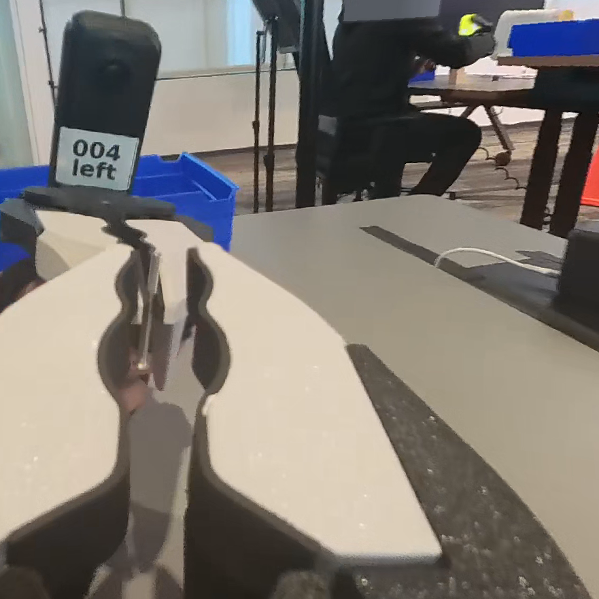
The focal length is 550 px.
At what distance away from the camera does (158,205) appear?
246 mm

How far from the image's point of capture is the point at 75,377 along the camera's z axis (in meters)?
0.080

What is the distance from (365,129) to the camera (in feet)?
7.835

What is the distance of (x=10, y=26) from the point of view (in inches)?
151.10

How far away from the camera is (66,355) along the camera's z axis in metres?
0.084

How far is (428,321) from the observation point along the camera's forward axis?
1.627ft

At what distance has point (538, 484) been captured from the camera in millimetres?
326

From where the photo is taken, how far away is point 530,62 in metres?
2.076

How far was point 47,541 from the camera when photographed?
0.198ft
